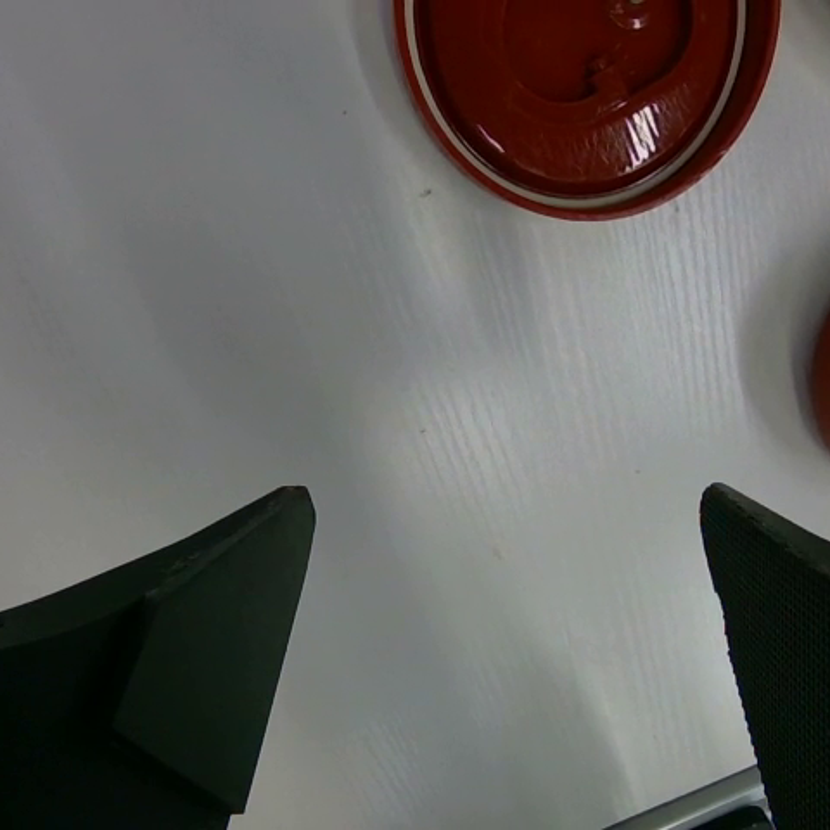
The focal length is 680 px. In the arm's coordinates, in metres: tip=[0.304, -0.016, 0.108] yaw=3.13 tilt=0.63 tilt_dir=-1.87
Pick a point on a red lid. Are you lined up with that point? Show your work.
Red lid: at (581, 108)
Spot straight below the gripper: (450, 398)
Offset right in the picture: about 0.043 m
Offset up in the picture: about 0.095 m
Picture right, in the arm's axes = (cos(yaw), sin(yaw)) = (cos(3.13), sin(3.13)) = (-1.000, 0.012)
Picture up, in the arm's axes = (-sin(yaw), cos(yaw)) = (-0.012, -1.000)
Move = offset right * picture right + offset up * picture up = 0.043 * (-1.000, 0.012) + 0.095 * (-0.012, -1.000) = (-0.044, -0.094) m
Goal = tip + move = (0.304, -0.016) + (-0.044, -0.094) = (0.260, -0.110) m
Distance to move = sqrt((-0.044)^2 + (-0.094)^2) = 0.104 m
Lined up (within 0.02 m)? 0.104 >= 0.02, so no
